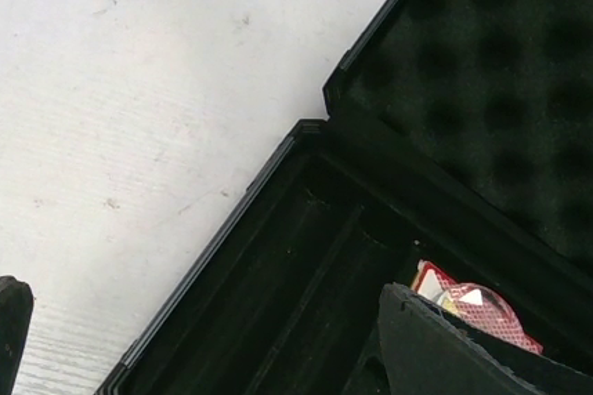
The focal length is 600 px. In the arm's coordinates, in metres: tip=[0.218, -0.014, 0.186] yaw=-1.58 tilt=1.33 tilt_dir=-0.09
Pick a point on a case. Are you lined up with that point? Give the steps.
Case: at (560, 145)
Where the gripper would land if lowered vertically: (122, 384)
Error right in the picture ≈ 0.236 m
Error up in the picture ≈ 0.142 m
Picture right, in the arm's axes = (cos(yaw), sin(yaw)) = (cos(-1.58), sin(-1.58)) = (-0.009, -1.000)
Picture up, in the arm's axes = (-sin(yaw), cos(yaw)) = (1.000, -0.009)
Move = error right × picture right + error up × picture up = 0.236 × (-0.009, -1.000) + 0.142 × (1.000, -0.009) = (0.140, -0.237) m
New position = tip + move = (0.218, -0.014) + (0.140, -0.237) = (0.358, -0.251) m
Length of the move = √(0.140² + (-0.237)²) = 0.275 m
Lined up (within 0.02 m)? 0.275 ≥ 0.02, so no
